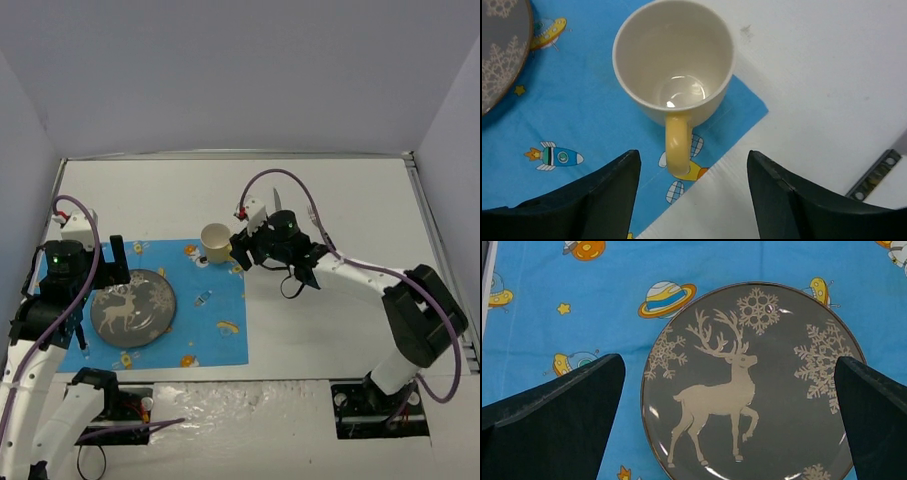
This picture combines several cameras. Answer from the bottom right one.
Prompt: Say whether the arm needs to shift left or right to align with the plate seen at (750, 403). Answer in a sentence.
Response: Measured against the claw, the plate seen at (750, 403) lies right.

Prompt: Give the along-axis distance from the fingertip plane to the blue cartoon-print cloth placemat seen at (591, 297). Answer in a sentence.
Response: The gripper's remaining advance to be level with the blue cartoon-print cloth placemat seen at (591, 297) is 6.4 inches.

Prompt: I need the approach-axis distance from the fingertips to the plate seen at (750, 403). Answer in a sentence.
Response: Looking down the gripper's axis, the fingertips are behind the plate seen at (750, 403) by 2.9 inches.

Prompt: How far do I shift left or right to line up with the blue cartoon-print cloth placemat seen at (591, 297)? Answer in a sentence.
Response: The lateral offset of the blue cartoon-print cloth placemat seen at (591, 297) from the gripper fingertips is 5.8 inches left.

